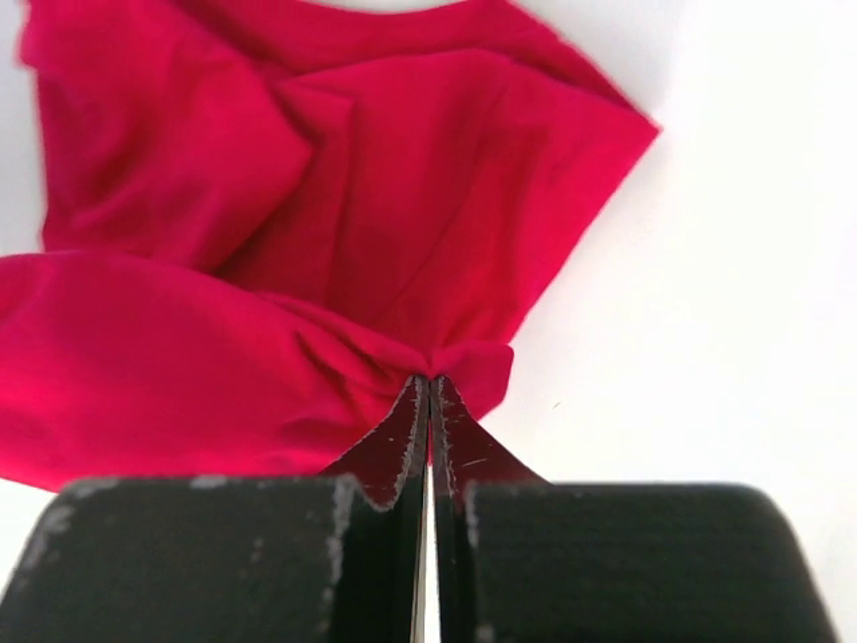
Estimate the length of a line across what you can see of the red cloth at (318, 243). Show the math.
Actual size ≈ 23.9 cm
Edges: (44, 243), (573, 243)
Size in the image = 573 - 44 = 529 px
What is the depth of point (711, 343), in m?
0.227
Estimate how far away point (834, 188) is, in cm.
20.1
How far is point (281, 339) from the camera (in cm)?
14.8
